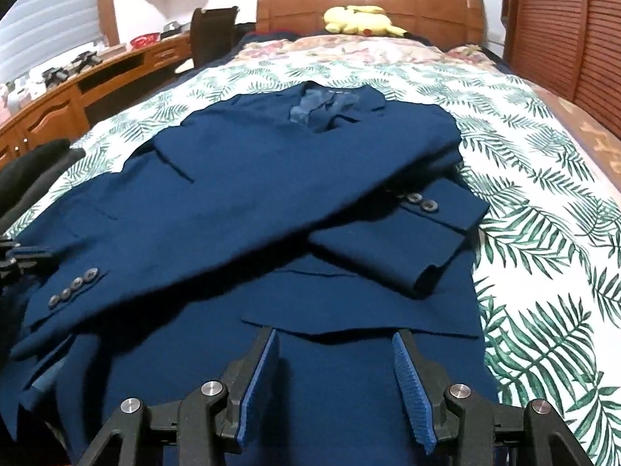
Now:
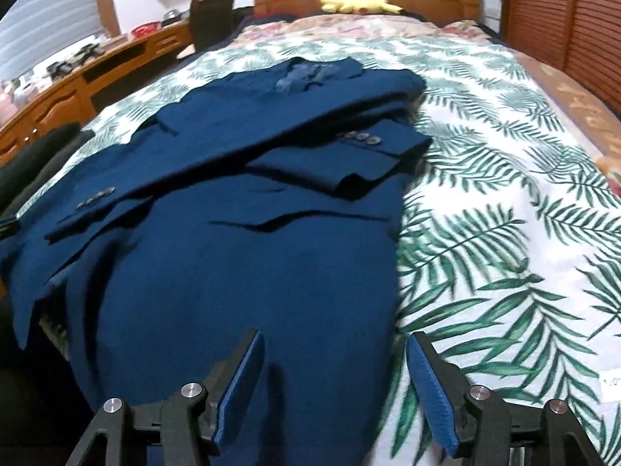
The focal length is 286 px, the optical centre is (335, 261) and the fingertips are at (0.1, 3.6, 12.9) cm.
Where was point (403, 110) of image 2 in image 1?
[453, 164]
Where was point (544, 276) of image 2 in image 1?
[603, 370]
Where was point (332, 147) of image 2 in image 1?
[391, 218]
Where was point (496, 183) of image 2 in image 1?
[556, 260]
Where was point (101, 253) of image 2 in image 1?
[96, 349]
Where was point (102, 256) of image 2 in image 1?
[98, 354]
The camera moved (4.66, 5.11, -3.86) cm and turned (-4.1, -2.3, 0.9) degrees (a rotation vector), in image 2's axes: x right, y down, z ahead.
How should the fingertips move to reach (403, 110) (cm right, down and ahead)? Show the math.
In image 1: (453, 164)
Lens distortion: significant, but it mostly cancels in the depth
With the camera's turn undone = (453, 164) rotated by (4.1, 2.3, -0.9) degrees = (468, 137)
Shift in x = 468 − 403 = 65 px
Pixels from centre = 468 − 335 = 133 px
Depth = (focal length × move right − pixels from centre × move ahead) ÷ shift = (286 × 4.66 − 133 × (-3.86)) ÷ 65 = (1332.76 − (-513.38)) ÷ 65 = 1846.14 ÷ 65 = 28.4 cm
Right of the camera ≈ 7.7 cm
Down from the camera ≈ -17.0 cm
From the fingertips = (right, down, depth) − fingertips = (7.7, -17.0, 28.4) − (0.1, 3.6, 12.9) = (7.6, -20.6, 15.5) cm
Between the fingers? no
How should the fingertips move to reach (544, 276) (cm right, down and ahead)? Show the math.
In image 1: (603, 370)
Lens distortion: too large to triangulate
Depth ≈ 15.0 cm
Right of the camera ≈ 13.6 cm
Down from the camera ≈ 1.0 cm
From the fingertips = (right, down, depth) − fingertips = (13.6, 1.0, 15.0) − (0.1, 3.6, 12.9) = (13.5, -2.6, 2.1) cm
Between the fingers? no
